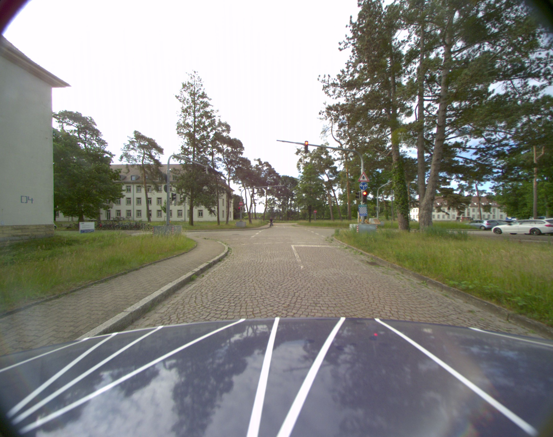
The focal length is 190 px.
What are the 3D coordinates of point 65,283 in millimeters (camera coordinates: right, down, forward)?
(-4594, 1360, 4204)

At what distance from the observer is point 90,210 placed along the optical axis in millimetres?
27421

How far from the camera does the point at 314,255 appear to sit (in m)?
8.85

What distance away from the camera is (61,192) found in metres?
22.5

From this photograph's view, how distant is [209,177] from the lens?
28.0 metres

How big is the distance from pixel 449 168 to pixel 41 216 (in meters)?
32.2

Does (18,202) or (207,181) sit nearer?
(18,202)

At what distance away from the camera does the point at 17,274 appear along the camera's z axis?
16.1 ft

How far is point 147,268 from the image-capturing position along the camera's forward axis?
5926 mm

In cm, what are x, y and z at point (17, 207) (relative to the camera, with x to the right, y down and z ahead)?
(-1709, -89, 1277)

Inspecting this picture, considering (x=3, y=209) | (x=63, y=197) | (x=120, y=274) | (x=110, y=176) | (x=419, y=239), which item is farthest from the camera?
(x=110, y=176)

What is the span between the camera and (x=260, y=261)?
25.1 ft

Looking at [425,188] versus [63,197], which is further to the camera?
[63,197]

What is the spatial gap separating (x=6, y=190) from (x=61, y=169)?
56.1 ft

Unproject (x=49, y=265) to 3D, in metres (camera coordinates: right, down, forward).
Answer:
(-6.74, 1.33, 5.74)

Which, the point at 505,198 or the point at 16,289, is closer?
the point at 16,289

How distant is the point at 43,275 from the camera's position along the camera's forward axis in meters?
4.77

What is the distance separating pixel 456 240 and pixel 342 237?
19.9ft

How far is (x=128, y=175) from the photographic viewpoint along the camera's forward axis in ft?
189

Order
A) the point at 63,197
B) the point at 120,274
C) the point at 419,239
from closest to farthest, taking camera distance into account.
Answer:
1. the point at 120,274
2. the point at 419,239
3. the point at 63,197

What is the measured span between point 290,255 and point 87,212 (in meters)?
31.6

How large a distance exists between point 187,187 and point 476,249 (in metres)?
29.3

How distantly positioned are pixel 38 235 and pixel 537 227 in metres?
39.7
